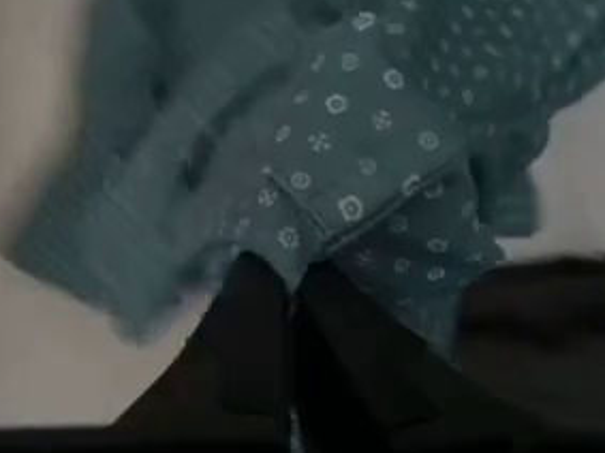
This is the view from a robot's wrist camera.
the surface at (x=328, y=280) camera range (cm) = 9.8
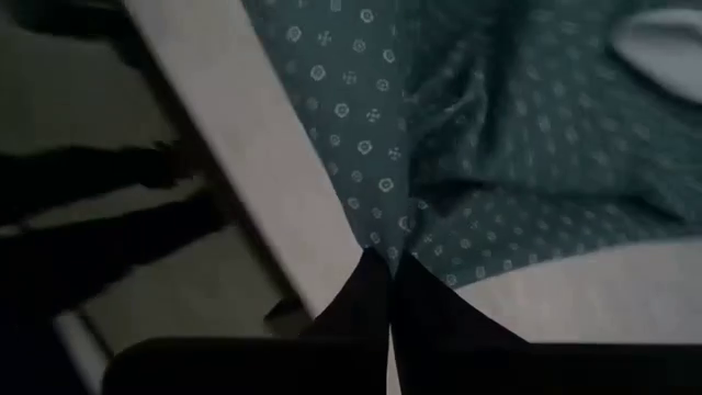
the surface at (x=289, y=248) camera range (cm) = 22.9
